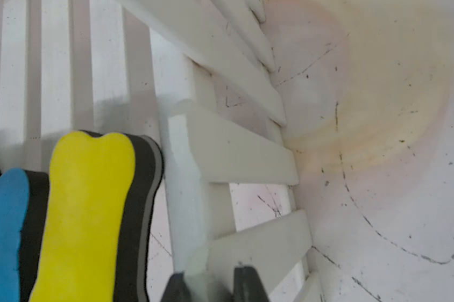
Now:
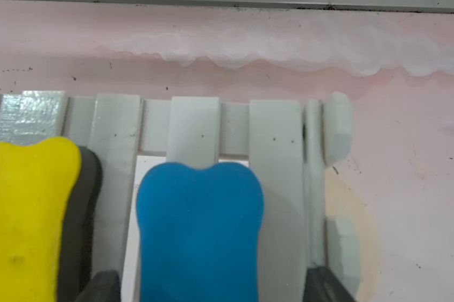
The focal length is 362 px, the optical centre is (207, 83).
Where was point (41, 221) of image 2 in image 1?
moved
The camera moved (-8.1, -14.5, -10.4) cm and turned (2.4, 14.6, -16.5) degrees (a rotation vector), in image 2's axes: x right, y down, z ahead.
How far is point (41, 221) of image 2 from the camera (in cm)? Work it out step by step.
Same point in image 1: it moved, so can't triangulate
Depth by eye ≈ 11.0 cm
